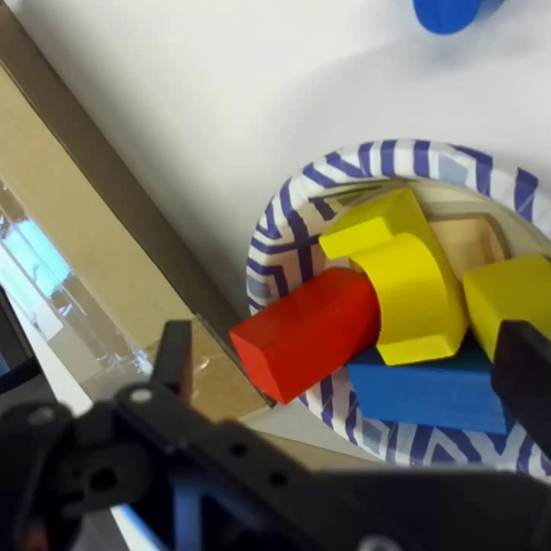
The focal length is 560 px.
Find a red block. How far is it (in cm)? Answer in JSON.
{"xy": [297, 341], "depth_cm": 22.1}
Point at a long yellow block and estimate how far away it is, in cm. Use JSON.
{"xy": [518, 289], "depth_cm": 19.4}
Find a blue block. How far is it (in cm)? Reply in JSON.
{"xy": [436, 392], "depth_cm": 21.7}
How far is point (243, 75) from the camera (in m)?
0.25
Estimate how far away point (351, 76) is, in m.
0.22
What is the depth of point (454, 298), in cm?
21.6
